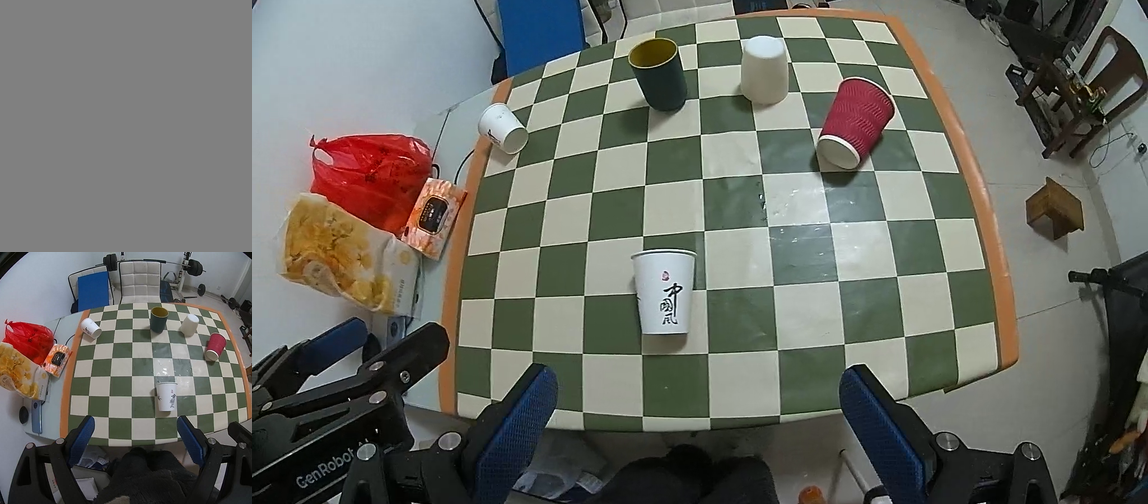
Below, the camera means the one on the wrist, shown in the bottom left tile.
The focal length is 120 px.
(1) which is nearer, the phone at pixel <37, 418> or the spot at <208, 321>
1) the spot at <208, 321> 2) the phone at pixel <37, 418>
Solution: 2
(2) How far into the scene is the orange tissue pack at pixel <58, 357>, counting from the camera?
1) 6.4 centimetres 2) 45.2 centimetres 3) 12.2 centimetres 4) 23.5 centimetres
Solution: 2
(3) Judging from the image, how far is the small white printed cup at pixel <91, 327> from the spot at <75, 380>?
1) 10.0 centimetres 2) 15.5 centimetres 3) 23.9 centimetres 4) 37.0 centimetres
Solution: 3
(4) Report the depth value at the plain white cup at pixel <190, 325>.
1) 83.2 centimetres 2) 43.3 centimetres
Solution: 2
